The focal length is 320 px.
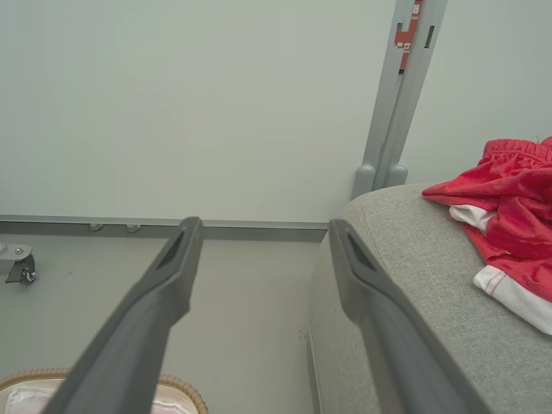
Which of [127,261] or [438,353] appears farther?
[127,261]

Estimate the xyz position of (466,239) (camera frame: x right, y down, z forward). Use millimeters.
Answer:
(184, 31, 313)

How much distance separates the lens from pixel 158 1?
52.9cm

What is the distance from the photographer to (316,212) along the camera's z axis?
764mm

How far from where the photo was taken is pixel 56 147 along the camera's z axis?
663 millimetres

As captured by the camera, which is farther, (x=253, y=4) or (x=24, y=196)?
(x=24, y=196)

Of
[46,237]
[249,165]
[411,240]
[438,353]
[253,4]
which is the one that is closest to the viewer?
[438,353]

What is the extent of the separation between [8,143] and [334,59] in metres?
0.705

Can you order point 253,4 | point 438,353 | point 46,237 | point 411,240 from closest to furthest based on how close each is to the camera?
1. point 438,353
2. point 411,240
3. point 253,4
4. point 46,237

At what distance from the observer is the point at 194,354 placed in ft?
1.885

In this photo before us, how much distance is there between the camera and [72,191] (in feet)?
2.370

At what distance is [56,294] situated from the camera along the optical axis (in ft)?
2.203

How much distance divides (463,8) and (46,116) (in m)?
0.798

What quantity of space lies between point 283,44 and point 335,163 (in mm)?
257

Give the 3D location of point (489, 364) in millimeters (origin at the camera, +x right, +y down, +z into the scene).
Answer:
(147, 108, 216)

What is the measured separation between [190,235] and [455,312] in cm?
24.2

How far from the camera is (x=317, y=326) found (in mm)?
428

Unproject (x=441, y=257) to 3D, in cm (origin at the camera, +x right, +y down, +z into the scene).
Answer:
(15.3, 4.6, 30.0)

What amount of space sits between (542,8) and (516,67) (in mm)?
94

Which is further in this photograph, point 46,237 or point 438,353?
point 46,237

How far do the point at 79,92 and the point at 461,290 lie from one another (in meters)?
0.701

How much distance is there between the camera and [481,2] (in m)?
0.542

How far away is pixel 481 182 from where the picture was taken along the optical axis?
331mm
